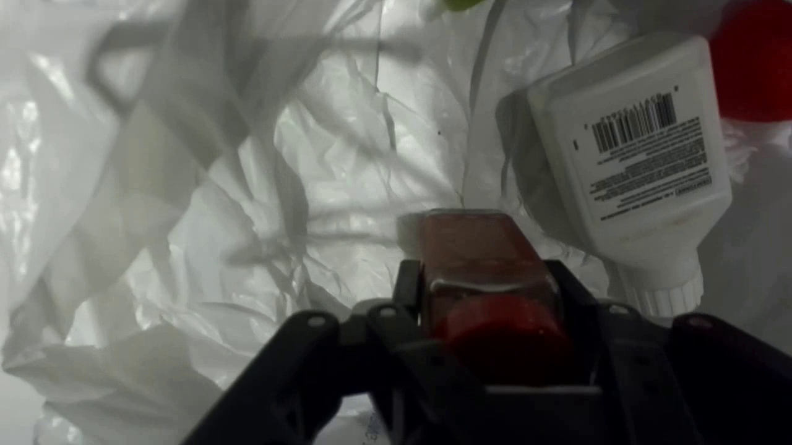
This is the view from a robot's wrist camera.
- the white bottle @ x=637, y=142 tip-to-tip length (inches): 3.5
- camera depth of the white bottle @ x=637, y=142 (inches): 6.4
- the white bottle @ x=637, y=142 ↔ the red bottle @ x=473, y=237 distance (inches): 2.7
